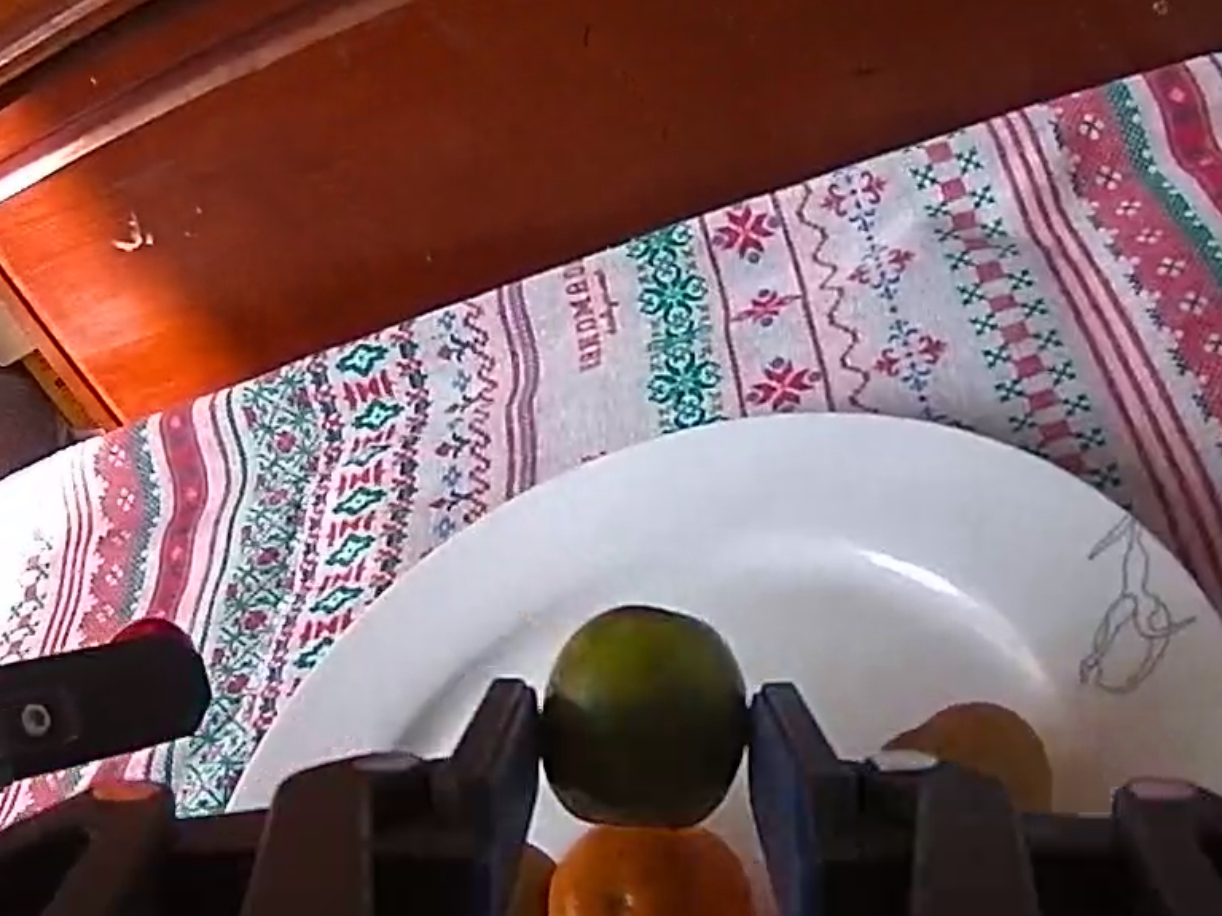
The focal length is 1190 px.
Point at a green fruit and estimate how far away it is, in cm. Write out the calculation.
Position in the image: (647, 700)
Edge pixels: (646, 607), (646, 825)
Apparent span = 825 - 607 = 218 px
Real span ~ 2.6 cm
Distance = focal length * real span / apparent span = 1190 * 2.6 / 218 = 14.2 cm
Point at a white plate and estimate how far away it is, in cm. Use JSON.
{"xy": [904, 571], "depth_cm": 22.9}
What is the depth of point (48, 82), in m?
0.318
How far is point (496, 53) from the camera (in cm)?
31.1
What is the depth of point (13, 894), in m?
0.074
